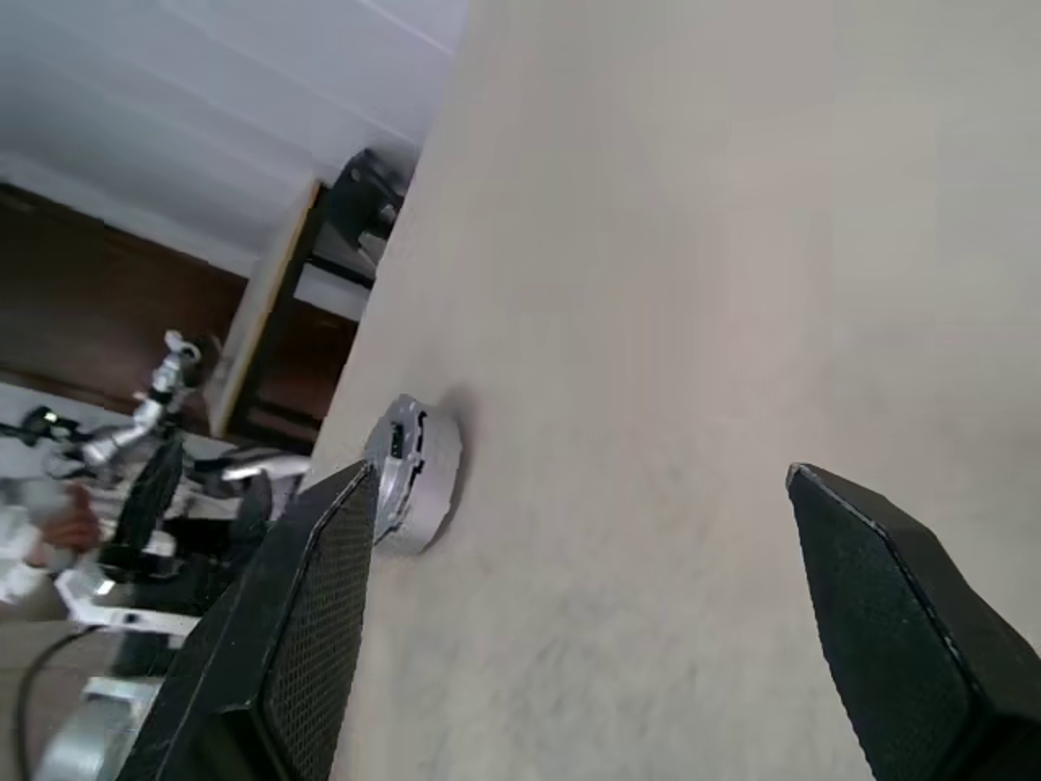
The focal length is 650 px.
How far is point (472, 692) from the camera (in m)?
0.26
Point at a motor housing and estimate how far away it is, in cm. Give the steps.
Position in the image: (431, 471)
Endpoints: (392, 552), (423, 404)
Size in pixels = √((423 − 392)² + (552 − 404)²) = 151 px
Actual size ≈ 8.0 cm
Distance from the camera = focal length × actual size ÷ size in pixels = 650 × 8.0 ÷ 151 = 34.4 cm
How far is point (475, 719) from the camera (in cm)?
25.1
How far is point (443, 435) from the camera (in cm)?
34.0
